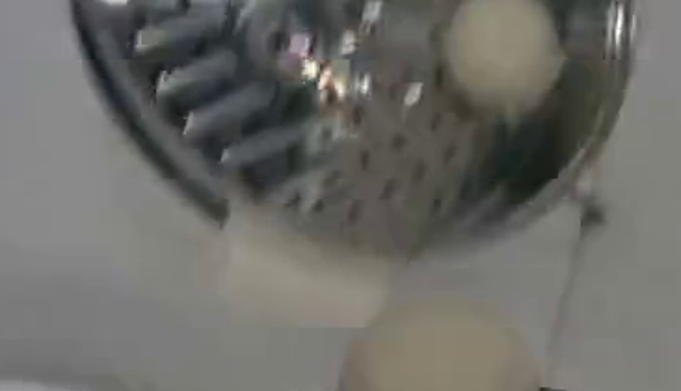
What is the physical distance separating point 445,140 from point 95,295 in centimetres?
26.5

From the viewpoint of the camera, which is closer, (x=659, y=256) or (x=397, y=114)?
(x=397, y=114)

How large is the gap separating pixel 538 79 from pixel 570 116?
2.9 cm

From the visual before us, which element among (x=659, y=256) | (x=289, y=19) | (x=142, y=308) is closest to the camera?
(x=289, y=19)

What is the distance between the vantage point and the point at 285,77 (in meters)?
0.35

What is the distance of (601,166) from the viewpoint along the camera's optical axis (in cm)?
59.2

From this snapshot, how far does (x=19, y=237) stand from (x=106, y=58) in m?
0.19

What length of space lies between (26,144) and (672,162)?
0.59 meters

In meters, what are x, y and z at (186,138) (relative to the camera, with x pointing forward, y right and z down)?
(0.325, -0.077, -0.028)

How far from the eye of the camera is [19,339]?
0.42m

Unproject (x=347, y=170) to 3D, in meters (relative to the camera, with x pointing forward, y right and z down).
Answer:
(0.355, 0.005, -0.014)

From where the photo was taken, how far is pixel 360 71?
1.193 ft

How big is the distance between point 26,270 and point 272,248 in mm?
236

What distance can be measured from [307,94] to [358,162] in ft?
0.15

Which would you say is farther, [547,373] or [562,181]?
[547,373]

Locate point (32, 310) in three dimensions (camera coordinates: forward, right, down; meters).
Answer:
(0.427, -0.206, 0.078)

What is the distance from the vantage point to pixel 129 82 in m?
0.31

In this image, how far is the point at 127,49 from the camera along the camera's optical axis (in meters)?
0.32

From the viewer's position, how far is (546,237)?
562 mm

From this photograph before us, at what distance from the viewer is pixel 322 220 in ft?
1.14

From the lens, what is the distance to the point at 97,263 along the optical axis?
0.44 meters

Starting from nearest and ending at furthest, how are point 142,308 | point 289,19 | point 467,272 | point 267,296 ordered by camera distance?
point 267,296 < point 289,19 < point 142,308 < point 467,272
